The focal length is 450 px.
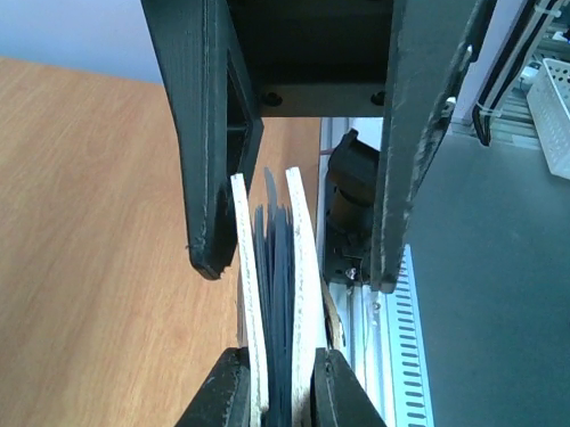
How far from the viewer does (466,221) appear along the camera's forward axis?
2.165 ft

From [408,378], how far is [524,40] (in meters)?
0.570

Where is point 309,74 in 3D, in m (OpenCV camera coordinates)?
(0.008, -0.048, 0.154)

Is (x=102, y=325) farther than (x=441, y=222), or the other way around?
(x=441, y=222)

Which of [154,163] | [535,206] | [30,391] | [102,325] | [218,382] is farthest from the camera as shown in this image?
[535,206]

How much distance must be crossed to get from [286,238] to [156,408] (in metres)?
0.388

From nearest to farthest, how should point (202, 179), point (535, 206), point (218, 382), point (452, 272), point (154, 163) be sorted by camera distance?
point (218, 382) < point (202, 179) < point (452, 272) < point (154, 163) < point (535, 206)

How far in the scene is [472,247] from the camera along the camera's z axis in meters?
0.625

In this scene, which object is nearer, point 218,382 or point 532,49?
point 218,382

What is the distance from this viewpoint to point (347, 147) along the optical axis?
0.505 metres

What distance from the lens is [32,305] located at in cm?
47.1

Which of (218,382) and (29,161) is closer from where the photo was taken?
(218,382)

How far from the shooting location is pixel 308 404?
7.9cm

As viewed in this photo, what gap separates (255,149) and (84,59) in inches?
29.98

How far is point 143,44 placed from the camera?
761 millimetres

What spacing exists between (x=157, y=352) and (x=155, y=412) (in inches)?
2.40

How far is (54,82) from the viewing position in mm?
740

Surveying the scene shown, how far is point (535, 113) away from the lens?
0.868m

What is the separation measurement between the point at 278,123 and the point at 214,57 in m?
0.655

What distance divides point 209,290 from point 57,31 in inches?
21.97

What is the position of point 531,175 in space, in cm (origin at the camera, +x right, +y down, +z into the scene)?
(41.9, -6.4, 75.9)

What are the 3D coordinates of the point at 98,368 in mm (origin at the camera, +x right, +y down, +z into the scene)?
(-185, 154, 437)

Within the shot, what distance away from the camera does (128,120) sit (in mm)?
702
